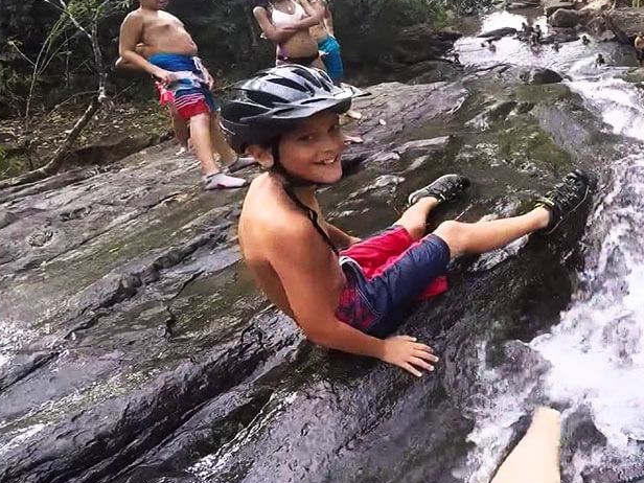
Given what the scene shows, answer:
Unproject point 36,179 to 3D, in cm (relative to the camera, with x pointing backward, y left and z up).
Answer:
(-843, 344, 77)

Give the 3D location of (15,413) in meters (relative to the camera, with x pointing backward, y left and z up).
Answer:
(-3.02, 1.31, -0.76)

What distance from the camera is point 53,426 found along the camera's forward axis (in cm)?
281

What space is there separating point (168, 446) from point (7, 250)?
319 cm

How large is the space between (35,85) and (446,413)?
453 inches

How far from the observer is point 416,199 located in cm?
404

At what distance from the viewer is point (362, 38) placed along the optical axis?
49.5 feet

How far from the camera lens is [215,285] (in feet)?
12.7

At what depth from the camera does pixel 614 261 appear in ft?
10.5

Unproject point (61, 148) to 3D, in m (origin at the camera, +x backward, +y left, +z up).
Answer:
(-8.85, 3.31, 1.21)

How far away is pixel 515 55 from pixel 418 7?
3132 millimetres

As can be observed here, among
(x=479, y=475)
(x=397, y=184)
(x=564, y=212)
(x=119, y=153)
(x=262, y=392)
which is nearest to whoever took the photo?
(x=479, y=475)

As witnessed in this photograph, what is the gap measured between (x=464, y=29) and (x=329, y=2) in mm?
8423

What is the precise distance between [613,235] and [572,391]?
1.22 meters

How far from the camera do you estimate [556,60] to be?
44.0ft

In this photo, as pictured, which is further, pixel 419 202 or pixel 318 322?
pixel 419 202

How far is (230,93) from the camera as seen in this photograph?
2573mm

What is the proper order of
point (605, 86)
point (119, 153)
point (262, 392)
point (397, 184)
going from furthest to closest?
point (119, 153) → point (605, 86) → point (397, 184) → point (262, 392)

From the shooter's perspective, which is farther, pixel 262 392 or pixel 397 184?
pixel 397 184

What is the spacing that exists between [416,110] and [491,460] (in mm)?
5320

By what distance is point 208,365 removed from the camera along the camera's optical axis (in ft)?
9.87

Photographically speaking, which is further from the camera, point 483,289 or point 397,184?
point 397,184

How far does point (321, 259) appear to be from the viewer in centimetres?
250
